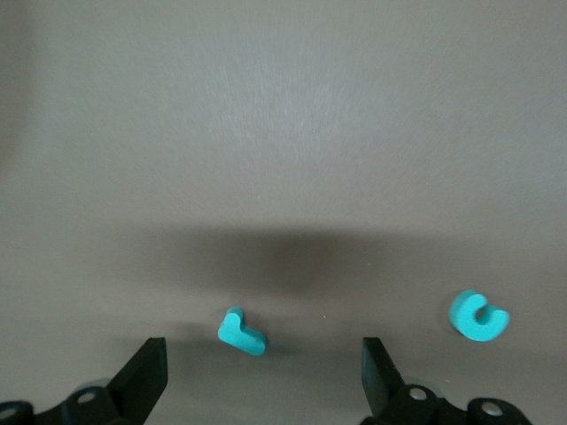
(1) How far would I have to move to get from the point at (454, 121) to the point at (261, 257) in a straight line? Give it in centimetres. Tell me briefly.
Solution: The distance of the point at (454, 121) from the point at (261, 257) is about 11.5 cm.
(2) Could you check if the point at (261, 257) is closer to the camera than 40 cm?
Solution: Yes.
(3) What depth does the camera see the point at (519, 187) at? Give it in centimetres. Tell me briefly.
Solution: Relative to the camera, the point at (519, 187) sits at a depth of 16.8 cm.
